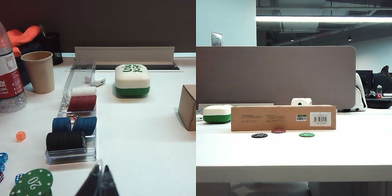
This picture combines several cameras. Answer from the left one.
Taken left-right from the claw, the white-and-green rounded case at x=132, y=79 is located thirty-nine millimetres to the right.
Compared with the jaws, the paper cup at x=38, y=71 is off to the left.
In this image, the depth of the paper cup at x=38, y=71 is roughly four hundred forty-eight millimetres.
